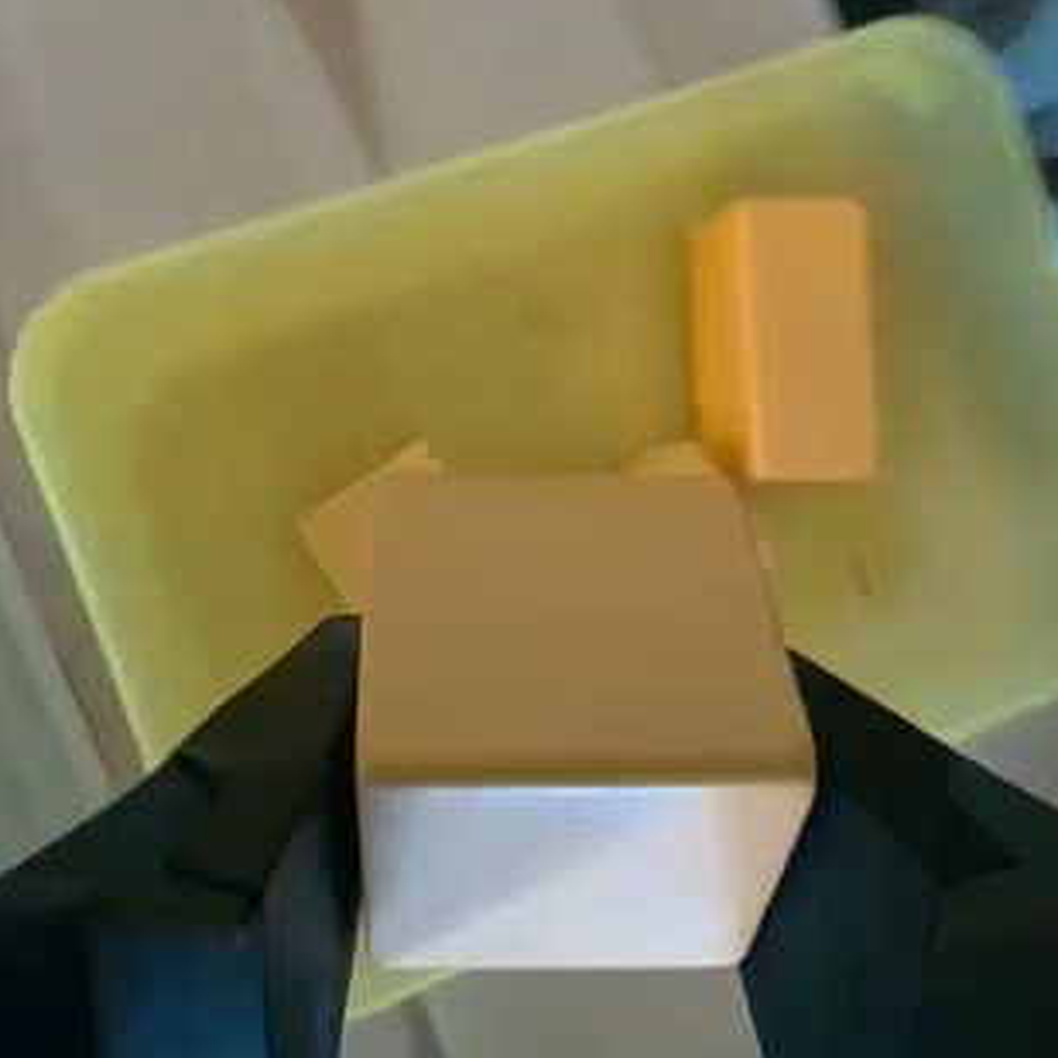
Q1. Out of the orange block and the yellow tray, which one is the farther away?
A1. The yellow tray.

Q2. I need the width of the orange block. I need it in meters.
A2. About 0.031 metres.

